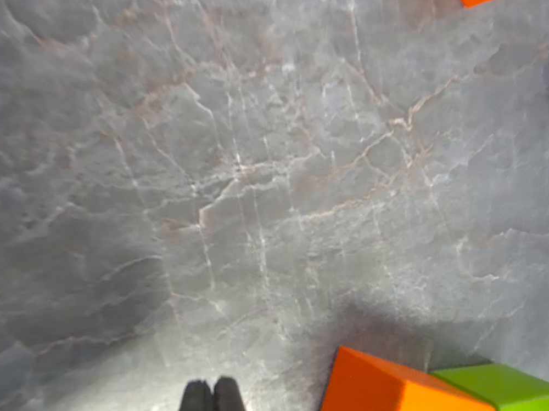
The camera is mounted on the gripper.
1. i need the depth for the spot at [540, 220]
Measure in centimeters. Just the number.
24.8
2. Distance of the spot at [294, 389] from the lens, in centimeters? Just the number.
14.4
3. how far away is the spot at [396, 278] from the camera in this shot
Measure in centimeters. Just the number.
17.5
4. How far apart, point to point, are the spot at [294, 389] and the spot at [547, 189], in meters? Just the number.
0.197
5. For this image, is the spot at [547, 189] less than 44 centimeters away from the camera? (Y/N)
Y
